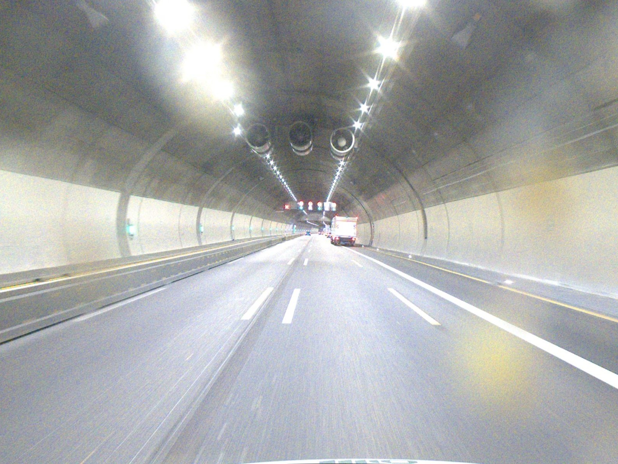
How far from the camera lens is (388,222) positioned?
203ft

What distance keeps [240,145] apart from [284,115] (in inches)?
282

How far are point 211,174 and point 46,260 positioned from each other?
25.2 meters

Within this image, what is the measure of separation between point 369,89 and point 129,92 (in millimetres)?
10124

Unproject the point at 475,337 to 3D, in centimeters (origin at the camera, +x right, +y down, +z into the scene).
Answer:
(245, 147, 909)

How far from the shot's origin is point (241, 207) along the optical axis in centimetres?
7429

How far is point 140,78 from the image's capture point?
73.5ft

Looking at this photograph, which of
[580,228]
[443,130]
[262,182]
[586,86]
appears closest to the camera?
[586,86]

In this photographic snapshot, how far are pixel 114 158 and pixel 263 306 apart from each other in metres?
16.7

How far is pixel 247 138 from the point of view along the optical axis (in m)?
37.1

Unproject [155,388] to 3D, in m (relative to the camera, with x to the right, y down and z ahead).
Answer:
(-1.45, 1.41, 6.00)

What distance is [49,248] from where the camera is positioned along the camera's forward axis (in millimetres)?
22500

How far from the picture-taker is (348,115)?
34.8 meters

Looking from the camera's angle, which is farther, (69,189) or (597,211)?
(69,189)

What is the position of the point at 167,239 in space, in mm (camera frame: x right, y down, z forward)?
(-8963, 476, 39989)

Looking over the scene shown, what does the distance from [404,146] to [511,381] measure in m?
28.3

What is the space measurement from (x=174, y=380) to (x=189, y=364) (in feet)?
2.82

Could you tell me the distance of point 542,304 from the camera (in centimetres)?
1331

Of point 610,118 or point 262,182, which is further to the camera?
point 262,182

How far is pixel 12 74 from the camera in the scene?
16445 millimetres

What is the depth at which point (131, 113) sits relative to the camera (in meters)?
24.7

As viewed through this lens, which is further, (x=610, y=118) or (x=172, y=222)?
(x=172, y=222)

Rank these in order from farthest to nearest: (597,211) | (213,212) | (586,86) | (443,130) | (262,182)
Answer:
(262,182)
(213,212)
(443,130)
(597,211)
(586,86)
